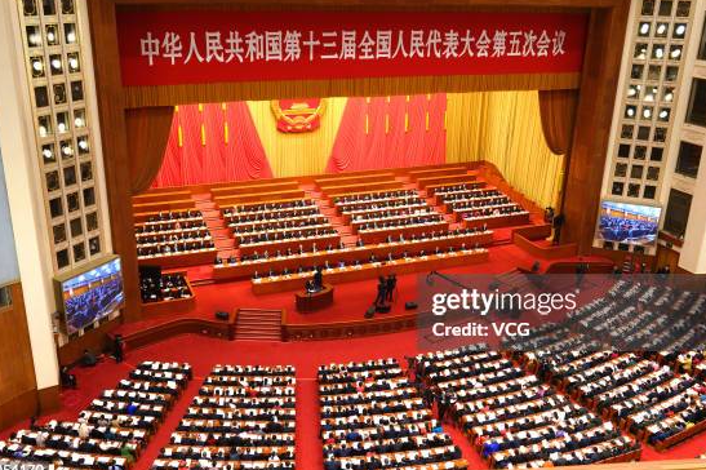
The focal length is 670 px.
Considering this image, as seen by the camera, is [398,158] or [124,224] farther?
[398,158]

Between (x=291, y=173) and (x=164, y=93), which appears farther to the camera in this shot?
(x=291, y=173)

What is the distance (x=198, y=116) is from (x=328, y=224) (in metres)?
5.97

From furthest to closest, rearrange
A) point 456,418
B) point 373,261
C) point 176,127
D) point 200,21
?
1. point 176,127
2. point 373,261
3. point 200,21
4. point 456,418

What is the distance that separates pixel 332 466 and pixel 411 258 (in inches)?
347

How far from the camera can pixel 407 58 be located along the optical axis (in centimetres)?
1600

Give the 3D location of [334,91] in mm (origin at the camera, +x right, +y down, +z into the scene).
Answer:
(-425, -3376, 15673)

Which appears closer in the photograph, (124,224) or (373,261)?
(124,224)

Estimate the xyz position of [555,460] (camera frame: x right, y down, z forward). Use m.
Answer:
(3.04, 3.38, 10.14)

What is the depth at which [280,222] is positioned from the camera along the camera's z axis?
64.5 feet

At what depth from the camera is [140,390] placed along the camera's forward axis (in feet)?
41.3

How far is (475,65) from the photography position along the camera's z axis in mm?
16580

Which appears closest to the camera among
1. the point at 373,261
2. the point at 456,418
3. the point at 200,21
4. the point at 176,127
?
the point at 456,418

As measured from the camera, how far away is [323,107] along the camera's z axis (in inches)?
926

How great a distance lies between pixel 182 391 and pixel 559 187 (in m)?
13.1

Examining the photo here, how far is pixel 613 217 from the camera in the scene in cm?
1838

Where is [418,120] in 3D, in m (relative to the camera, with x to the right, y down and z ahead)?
(2.42, -4.20, 24.59)

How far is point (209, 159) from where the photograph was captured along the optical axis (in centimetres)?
2237

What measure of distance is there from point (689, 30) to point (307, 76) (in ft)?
30.8

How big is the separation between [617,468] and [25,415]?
12.6 meters

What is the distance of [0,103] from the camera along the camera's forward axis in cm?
1043

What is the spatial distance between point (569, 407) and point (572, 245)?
25.6 ft

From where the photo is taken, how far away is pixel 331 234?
1909 cm
